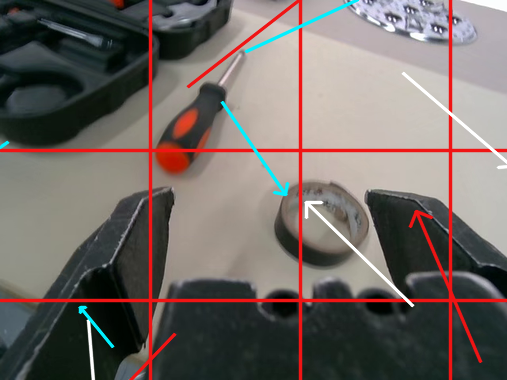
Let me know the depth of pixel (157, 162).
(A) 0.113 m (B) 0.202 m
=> B
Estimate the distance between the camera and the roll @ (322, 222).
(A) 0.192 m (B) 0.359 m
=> A
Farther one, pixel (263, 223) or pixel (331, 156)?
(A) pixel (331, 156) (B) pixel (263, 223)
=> A
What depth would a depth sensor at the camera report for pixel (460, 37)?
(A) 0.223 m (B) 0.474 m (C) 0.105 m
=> B
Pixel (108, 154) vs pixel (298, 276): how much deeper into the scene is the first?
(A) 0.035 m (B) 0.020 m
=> A
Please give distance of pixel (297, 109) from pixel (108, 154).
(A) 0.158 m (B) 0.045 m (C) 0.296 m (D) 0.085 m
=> A
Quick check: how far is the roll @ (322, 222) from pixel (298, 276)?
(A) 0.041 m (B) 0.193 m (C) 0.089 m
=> A
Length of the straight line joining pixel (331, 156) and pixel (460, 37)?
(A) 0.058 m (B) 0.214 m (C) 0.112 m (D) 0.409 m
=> D
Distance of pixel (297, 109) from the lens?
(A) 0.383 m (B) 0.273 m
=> B
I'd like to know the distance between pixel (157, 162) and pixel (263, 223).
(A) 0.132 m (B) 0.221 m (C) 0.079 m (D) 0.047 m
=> C
